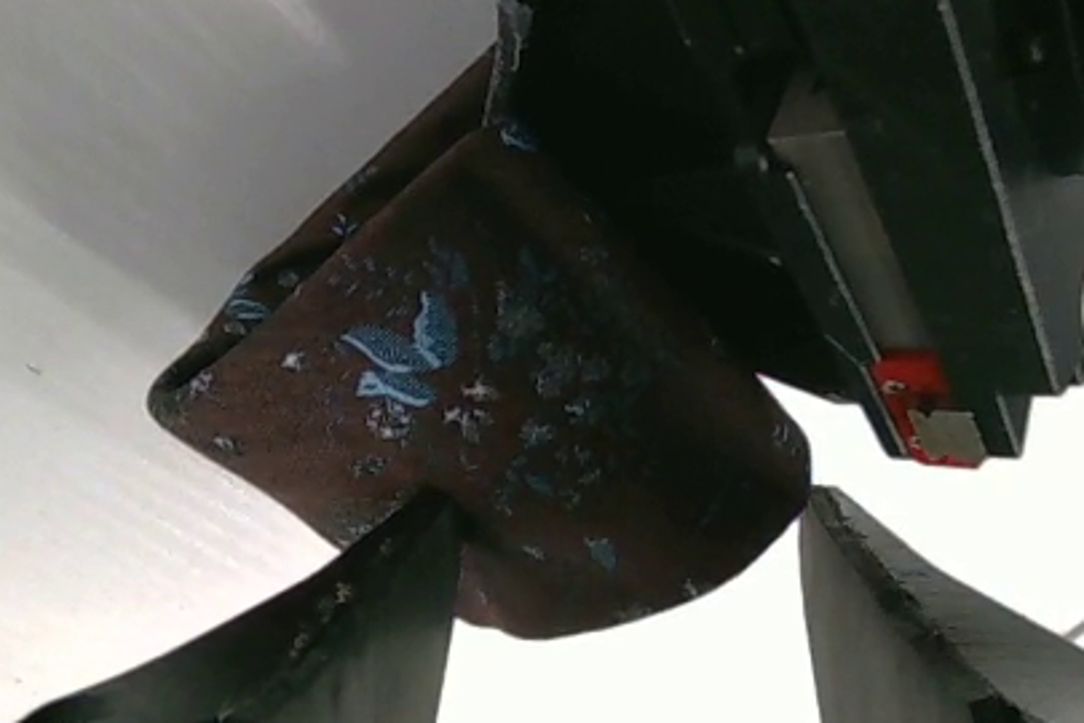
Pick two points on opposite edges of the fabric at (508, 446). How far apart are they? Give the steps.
Actual size ≈ 7.0 cm
Endpoints: (305, 223), (656, 609)
Size in pixels = √((656 − 305)² + (609 − 223)²) = 522 px
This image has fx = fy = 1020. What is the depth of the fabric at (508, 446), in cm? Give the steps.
Depth = focal length × actual size ÷ size in pixels = 1020 × 7.0 ÷ 522 = 13.7 cm
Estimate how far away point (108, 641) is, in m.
0.197
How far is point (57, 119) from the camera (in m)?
0.150
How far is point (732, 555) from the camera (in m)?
0.137
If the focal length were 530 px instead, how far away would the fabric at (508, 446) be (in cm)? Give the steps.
Depth = focal length × actual size ÷ size in pixels = 530 × 7.0 ÷ 522 = 7.1 cm
